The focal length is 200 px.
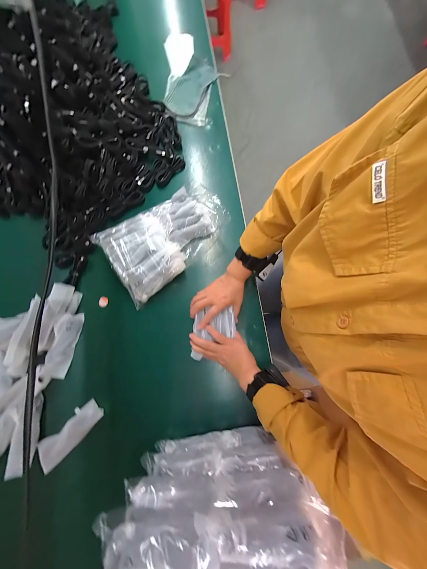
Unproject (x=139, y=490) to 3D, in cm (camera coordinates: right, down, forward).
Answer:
(-11.5, 32.0, 30.6)

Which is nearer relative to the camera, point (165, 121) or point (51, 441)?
point (51, 441)

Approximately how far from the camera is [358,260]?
193 millimetres

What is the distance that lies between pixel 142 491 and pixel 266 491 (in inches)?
7.54

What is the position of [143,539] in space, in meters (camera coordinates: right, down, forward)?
(-0.083, 0.302, 0.233)

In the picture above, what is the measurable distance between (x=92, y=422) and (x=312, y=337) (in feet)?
1.65

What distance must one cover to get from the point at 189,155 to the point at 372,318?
660mm

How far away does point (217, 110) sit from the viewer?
64.3 centimetres

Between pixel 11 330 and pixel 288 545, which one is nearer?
pixel 288 545

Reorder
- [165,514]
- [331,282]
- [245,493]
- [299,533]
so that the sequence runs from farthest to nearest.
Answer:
[245,493] → [165,514] → [299,533] → [331,282]

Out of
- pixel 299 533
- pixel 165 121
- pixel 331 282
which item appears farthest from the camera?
pixel 165 121

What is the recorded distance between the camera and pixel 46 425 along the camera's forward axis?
455 mm

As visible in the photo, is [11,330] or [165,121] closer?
[11,330]

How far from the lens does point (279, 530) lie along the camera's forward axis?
0.772ft

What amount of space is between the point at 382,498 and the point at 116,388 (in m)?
0.54

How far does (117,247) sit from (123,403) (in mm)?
390

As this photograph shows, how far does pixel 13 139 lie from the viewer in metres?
0.48

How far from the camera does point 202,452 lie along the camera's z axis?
0.39 meters

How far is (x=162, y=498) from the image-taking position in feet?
0.97

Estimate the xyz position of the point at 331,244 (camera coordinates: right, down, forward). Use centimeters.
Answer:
(12.3, -4.1, 20.5)

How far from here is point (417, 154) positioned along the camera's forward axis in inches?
5.60

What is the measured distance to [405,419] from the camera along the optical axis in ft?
0.52
